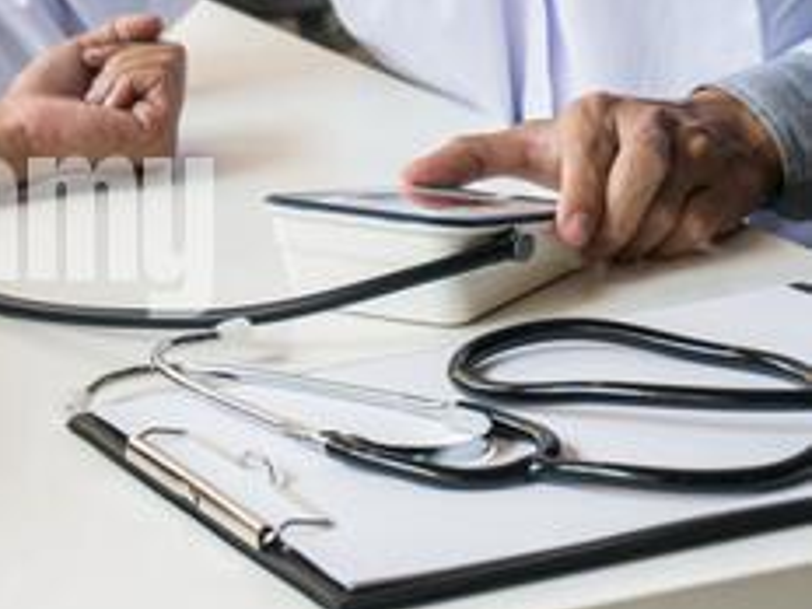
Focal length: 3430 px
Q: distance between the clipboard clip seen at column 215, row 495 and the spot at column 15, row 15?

About 68 cm

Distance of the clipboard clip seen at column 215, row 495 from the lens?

About 131 cm

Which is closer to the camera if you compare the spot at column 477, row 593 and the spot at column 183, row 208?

The spot at column 477, row 593

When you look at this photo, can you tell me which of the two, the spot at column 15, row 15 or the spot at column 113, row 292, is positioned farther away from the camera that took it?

The spot at column 15, row 15

